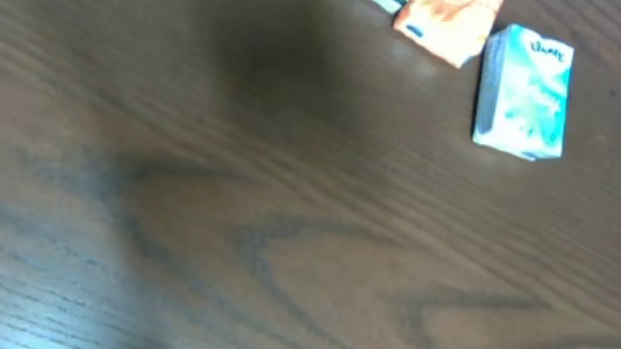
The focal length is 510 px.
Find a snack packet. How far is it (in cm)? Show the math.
Pixel: (520, 120)
Endpoints: (516, 154), (530, 31)
Apparent size = sqrt((530 - 516)^2 + (154 - 31)^2) = 124 px
True size: about 7.7 cm
Distance from the camera = focal length * true size / apparent size = 510 * 7.7 / 124 = 31.7 cm
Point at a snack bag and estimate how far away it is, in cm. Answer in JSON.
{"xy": [447, 14], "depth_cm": 30.0}
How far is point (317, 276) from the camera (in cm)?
29.5
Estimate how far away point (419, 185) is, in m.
0.32
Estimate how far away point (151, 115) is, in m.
0.28
